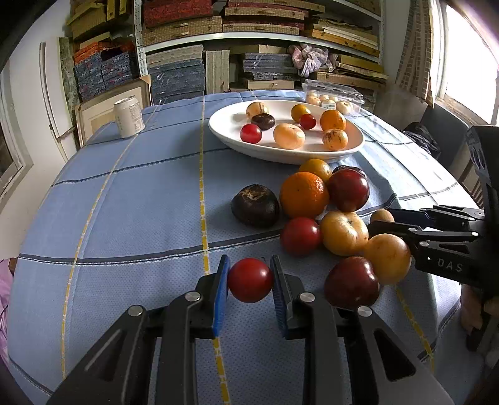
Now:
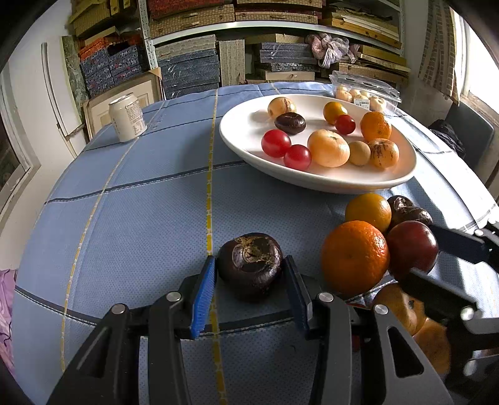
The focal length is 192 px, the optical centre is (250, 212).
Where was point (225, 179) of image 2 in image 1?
[212, 159]
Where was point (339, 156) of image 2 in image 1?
[296, 140]
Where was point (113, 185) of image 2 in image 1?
[120, 167]
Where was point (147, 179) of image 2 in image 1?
[151, 162]
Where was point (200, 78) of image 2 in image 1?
[186, 86]
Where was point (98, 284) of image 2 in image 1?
[110, 233]
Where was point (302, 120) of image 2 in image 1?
[272, 119]
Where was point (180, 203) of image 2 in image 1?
[179, 175]
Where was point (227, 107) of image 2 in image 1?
[213, 111]
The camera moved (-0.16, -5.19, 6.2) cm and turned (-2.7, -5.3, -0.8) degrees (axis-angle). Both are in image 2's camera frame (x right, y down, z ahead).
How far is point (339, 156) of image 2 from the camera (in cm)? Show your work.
Match in image 1: (296, 140)
Lens distortion: too large to triangulate
Depth ≈ 16.6 cm
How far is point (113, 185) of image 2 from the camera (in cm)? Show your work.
Match in image 1: (120, 167)
Lens distortion: too large to triangulate
Depth ≈ 21.2 cm
